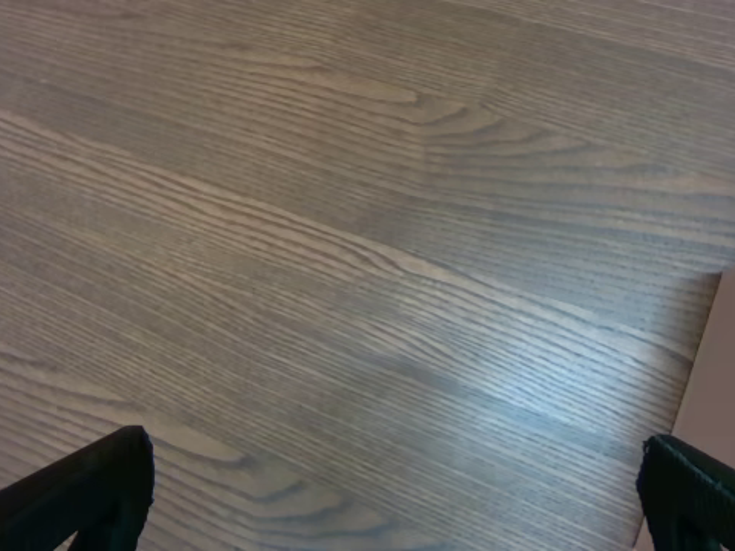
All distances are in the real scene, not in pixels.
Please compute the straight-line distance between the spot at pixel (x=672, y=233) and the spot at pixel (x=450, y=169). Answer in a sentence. Measured point to point, the spot at pixel (x=672, y=233) and the spot at pixel (x=450, y=169) are 157 mm apart.
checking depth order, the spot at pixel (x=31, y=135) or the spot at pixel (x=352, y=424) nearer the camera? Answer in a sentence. In the depth comparison of the spot at pixel (x=31, y=135) and the spot at pixel (x=352, y=424), the closer one is the spot at pixel (x=352, y=424).
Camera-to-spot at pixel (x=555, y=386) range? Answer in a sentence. The spot at pixel (x=555, y=386) is at a depth of 305 mm.
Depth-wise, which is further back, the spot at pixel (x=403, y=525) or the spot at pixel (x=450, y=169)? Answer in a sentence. Checking the spot at pixel (x=403, y=525) against the spot at pixel (x=450, y=169), the farther from the camera turns out to be the spot at pixel (x=450, y=169).
